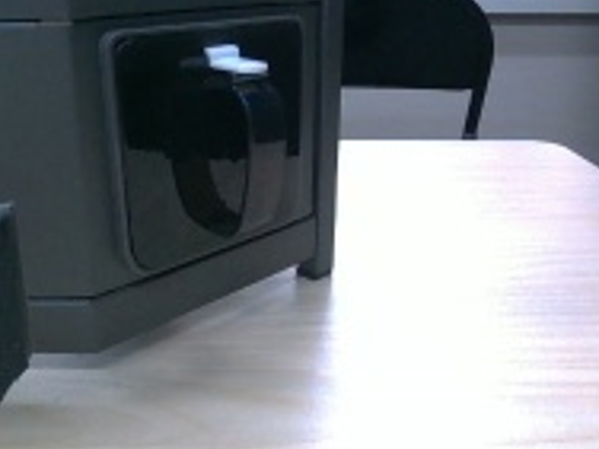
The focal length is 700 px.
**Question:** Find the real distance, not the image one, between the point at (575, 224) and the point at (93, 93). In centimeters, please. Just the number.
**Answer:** 22.0

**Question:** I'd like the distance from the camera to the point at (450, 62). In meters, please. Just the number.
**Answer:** 1.010

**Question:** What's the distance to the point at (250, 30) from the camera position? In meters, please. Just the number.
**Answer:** 0.188

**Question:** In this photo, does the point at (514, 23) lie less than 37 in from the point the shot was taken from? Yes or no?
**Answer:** no

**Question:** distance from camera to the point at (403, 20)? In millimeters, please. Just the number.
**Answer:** 999

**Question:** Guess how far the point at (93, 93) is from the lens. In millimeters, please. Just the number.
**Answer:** 160

